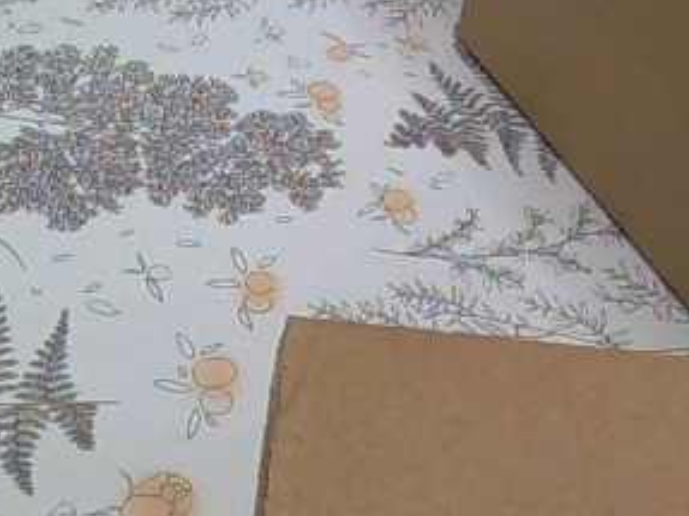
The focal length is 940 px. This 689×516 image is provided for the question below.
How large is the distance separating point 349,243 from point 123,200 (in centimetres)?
7.6

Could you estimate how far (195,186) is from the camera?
0.340 m

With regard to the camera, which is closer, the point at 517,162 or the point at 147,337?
the point at 147,337

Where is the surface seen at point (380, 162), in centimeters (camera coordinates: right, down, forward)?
(1.4, -3.5, 35.6)

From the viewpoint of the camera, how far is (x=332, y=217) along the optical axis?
1.103 feet

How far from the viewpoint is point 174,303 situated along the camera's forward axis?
0.307 meters

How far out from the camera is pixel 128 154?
347 millimetres

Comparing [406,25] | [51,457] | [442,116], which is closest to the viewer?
[51,457]

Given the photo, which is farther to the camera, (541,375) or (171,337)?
(171,337)

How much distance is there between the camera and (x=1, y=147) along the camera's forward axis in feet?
1.125

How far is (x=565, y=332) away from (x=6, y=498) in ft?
0.578

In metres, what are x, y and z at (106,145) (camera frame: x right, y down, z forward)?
(-0.080, -0.038, 0.349)

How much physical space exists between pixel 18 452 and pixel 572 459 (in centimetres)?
21.2

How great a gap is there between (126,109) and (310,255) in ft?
0.301

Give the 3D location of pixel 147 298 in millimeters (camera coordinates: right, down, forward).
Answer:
(-60, 14, 308)

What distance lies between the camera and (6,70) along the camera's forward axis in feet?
1.205

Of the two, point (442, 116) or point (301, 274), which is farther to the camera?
point (442, 116)

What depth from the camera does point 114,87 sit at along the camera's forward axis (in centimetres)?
36.8

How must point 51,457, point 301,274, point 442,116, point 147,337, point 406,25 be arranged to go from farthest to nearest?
point 406,25, point 442,116, point 301,274, point 147,337, point 51,457

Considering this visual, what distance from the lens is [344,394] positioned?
9.8 centimetres

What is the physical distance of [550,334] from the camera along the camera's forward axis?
1.018 feet

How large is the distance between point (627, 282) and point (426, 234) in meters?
0.075

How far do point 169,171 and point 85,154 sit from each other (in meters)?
0.029
